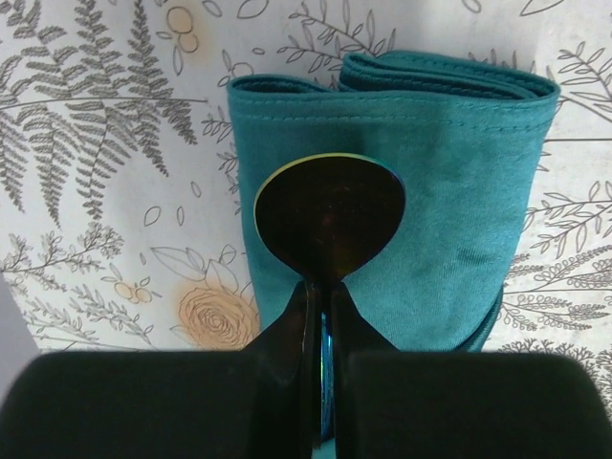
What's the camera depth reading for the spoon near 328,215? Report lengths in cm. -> 11.5
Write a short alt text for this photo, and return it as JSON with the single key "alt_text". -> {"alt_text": "A shiny dark spoon at a black gripper, above a folded teal cloth on a white surface with a plant pattern."}
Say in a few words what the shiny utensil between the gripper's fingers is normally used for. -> Scooping, stirring or eating food
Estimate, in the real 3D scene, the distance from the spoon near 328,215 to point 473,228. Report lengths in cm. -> 4.2
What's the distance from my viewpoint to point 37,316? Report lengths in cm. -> 22.8
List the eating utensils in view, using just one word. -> Spoon
